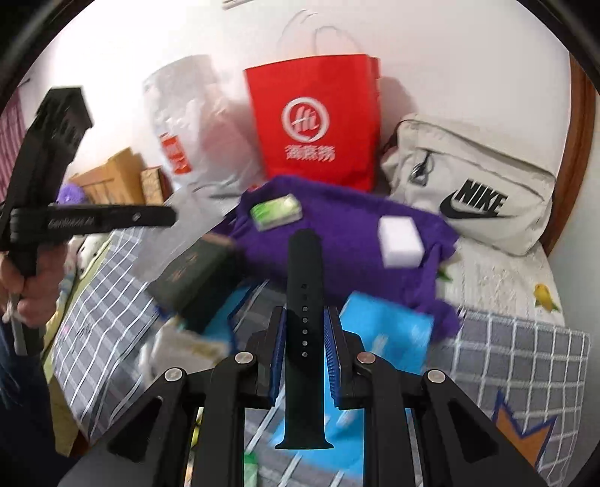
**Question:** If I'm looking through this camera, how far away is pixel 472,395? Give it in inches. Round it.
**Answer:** 6 in

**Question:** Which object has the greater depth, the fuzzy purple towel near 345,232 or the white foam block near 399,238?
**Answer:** the fuzzy purple towel

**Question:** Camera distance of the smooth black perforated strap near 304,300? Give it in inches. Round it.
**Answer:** 5 in

